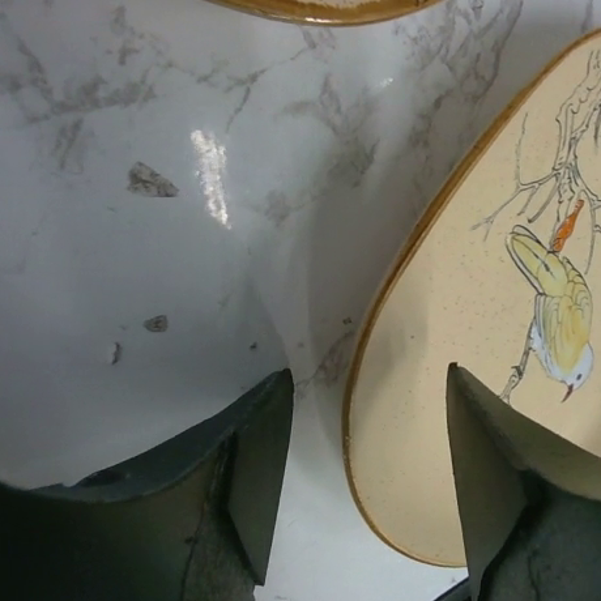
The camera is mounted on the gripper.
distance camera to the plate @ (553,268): 20 cm
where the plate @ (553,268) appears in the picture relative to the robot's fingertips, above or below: above
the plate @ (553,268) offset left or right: 7 cm to the right
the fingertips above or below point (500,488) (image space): above
